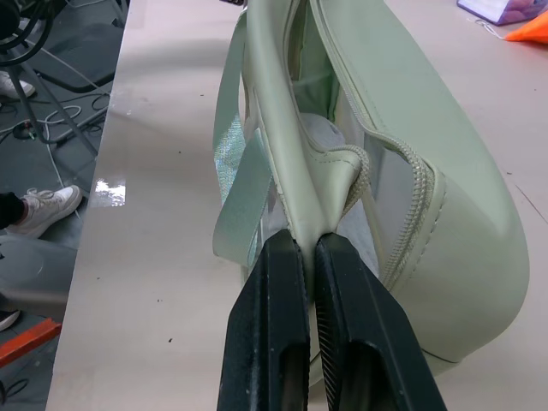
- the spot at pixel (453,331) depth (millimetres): 110
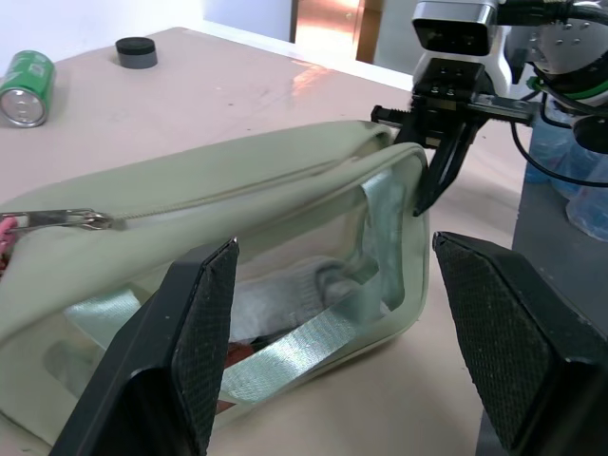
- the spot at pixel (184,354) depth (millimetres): 62
